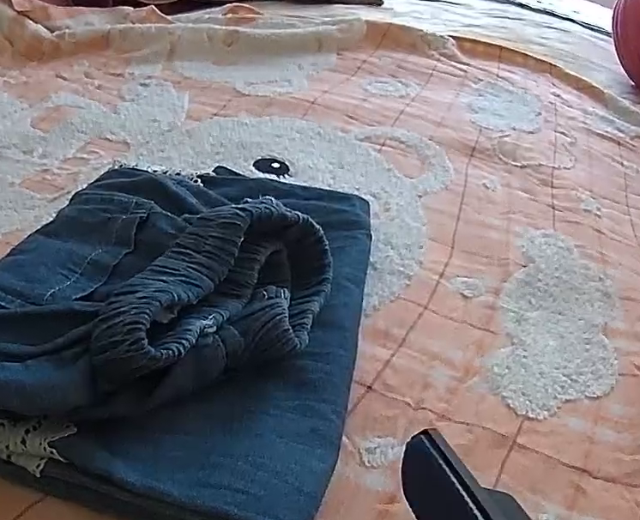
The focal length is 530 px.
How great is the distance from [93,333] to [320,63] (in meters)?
0.51

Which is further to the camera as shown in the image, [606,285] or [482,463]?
[606,285]

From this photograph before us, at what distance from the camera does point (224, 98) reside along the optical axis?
520mm

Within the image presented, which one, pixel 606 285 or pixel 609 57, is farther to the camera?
pixel 609 57

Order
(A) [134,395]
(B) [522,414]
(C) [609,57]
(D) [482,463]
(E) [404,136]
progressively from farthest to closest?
(C) [609,57] > (E) [404,136] > (B) [522,414] > (D) [482,463] > (A) [134,395]

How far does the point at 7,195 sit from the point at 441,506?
1.278 feet

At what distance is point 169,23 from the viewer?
64.5 centimetres

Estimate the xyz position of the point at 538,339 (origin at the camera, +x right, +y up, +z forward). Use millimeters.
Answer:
(131, -43, 291)

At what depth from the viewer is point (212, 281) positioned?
22.0 cm

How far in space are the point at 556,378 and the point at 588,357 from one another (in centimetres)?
3.4

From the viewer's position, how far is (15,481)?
176 millimetres

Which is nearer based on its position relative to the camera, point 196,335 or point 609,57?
point 196,335

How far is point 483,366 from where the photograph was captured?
269 mm

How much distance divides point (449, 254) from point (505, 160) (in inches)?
6.77

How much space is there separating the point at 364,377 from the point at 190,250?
103 mm

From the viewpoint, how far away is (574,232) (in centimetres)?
38.8

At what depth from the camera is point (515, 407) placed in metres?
0.25

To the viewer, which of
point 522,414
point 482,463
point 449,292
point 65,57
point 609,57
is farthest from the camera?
point 609,57

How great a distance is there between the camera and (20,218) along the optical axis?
13.14 inches

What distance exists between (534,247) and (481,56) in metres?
0.43

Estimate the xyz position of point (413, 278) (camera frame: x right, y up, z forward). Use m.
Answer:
(0.059, -0.011, 0.324)

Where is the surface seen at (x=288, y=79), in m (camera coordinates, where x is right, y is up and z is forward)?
(-0.028, 0.200, 0.565)

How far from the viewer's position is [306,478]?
0.18 m
